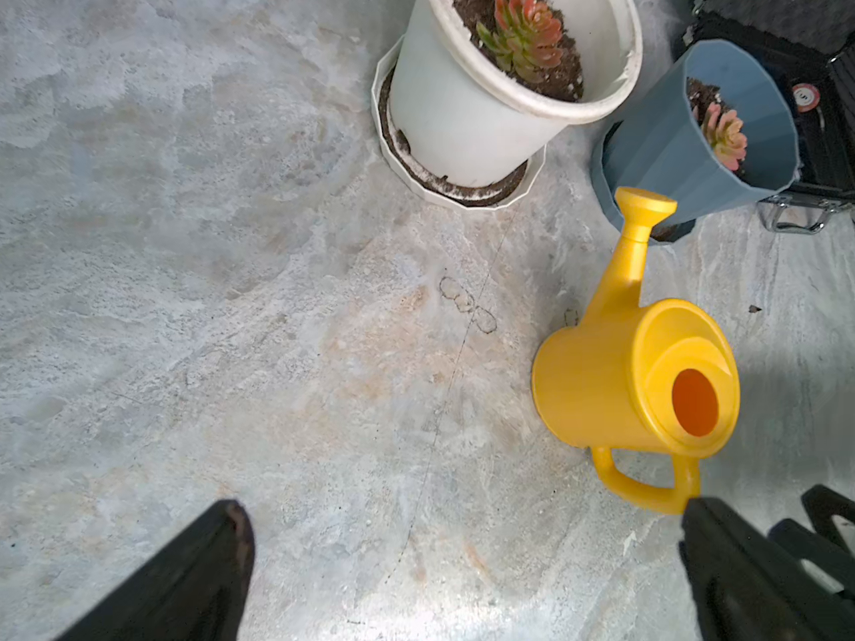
(1) Ignore everything else; how wide is the blue pot at (x=651, y=154), in cm?
Solution: roughly 12.1 cm
(2) What distance is the yellow watering can from the camera at, in cm?
Solution: roughly 27.9 cm
(3) need distance the blue pot at (x=651, y=154) to the yellow watering can at (x=633, y=373)
(Unit: cm)
Solution: roughly 20.2 cm
(4) How far into the scene is the white pot at (x=473, y=121), counting from the camera, in cm?
Solution: roughly 30.2 cm
(5) Need the farther of the blue pot at (x=651, y=154) and the succulent at (x=522, y=43) from the camera.
Solution: the blue pot
